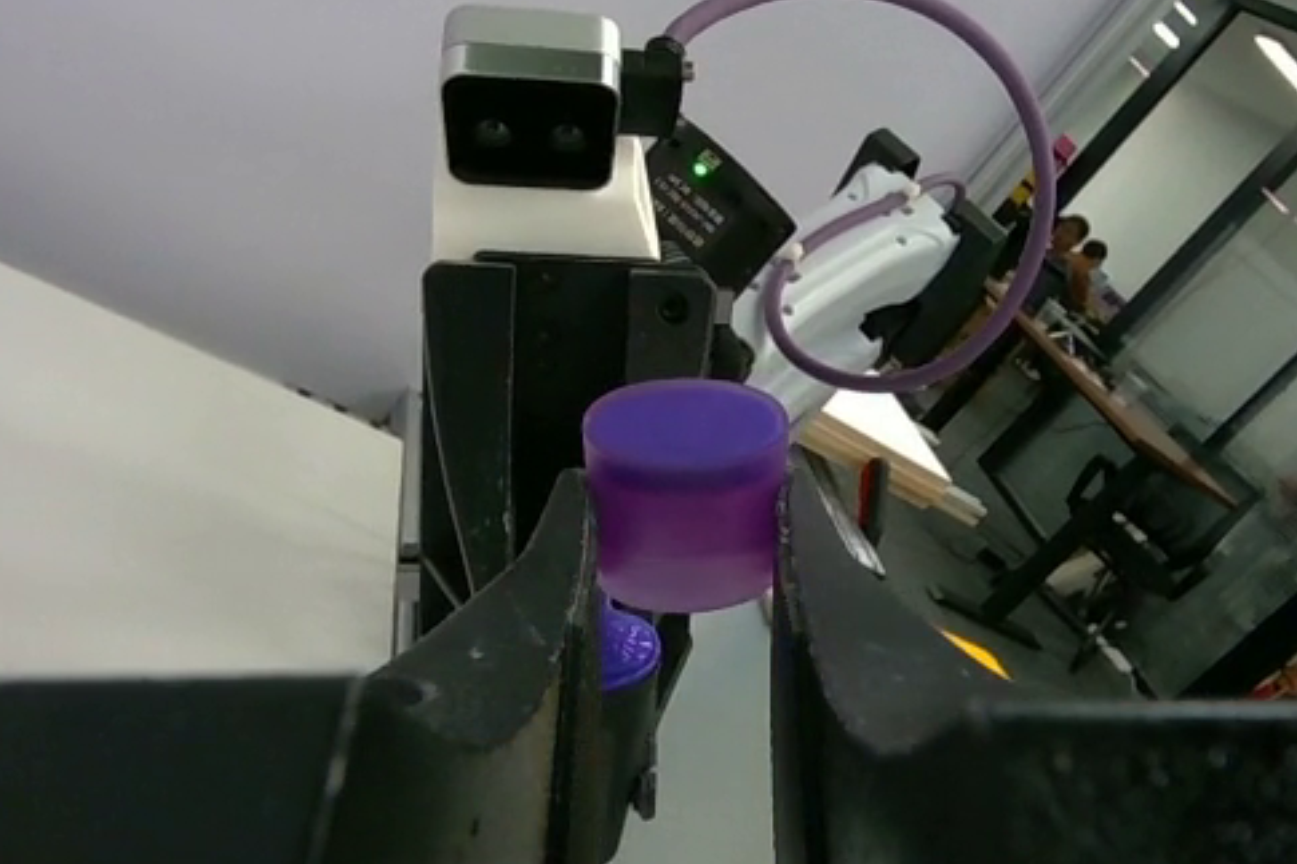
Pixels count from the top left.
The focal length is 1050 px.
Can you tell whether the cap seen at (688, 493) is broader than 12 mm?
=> Yes.
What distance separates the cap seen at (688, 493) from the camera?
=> Seen from the camera, the cap seen at (688, 493) lies at a depth of 12.5 cm.
